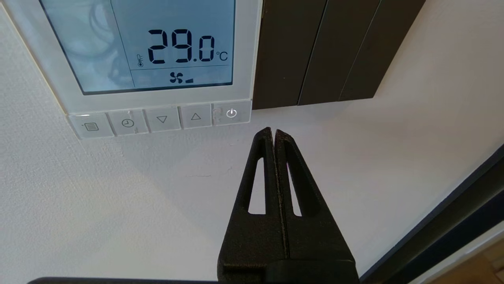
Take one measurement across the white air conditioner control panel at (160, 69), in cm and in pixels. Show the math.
Physical span ≈ 8.9 cm
Edges: (41, 69), (255, 69)
Span in pixels = 255 − 41 = 214 px
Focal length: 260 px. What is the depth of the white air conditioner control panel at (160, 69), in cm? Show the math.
Distance from the camera = focal length × physical span / span in pixels = 260 × 8.9 / 214 = 10.8 cm
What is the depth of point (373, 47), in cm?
14.0
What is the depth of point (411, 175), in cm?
29.4
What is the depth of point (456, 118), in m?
0.241
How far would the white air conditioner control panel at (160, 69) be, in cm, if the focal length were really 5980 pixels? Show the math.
Distance from the camera = focal length × physical span / span in pixels = 5980 × 8.9 / 214 = 248.7 cm
